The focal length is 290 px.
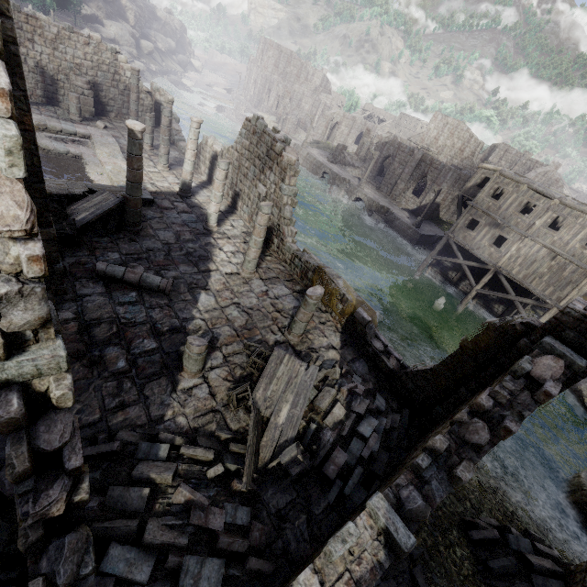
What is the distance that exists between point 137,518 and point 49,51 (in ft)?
87.8

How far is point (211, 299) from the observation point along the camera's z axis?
10.8 meters

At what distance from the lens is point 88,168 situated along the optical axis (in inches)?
617

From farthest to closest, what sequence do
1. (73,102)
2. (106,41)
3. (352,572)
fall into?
(106,41), (73,102), (352,572)

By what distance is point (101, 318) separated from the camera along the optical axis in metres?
8.32

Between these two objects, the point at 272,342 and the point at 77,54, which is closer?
the point at 272,342

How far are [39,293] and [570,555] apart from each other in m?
17.3

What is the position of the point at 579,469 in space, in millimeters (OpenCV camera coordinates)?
(14571, 8958, 14969)

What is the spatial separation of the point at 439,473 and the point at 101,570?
19.1ft

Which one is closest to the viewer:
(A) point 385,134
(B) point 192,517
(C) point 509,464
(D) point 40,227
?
(B) point 192,517

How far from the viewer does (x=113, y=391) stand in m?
6.98

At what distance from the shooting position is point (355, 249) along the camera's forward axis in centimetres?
2827

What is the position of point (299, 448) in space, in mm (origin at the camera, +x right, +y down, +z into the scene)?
(140, 3622, 6879)

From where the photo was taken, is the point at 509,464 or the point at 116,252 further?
the point at 509,464

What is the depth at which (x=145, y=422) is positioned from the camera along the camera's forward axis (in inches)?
265

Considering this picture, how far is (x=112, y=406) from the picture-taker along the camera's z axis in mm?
6711

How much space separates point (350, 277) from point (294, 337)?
13872 mm

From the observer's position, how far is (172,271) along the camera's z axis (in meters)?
11.1

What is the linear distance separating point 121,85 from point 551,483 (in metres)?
35.2

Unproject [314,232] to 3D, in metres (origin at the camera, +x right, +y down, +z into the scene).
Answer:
(1.96, -5.81, 27.94)

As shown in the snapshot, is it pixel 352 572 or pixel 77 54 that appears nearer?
pixel 352 572

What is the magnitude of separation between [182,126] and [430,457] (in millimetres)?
45727

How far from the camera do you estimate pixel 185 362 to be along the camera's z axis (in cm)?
780
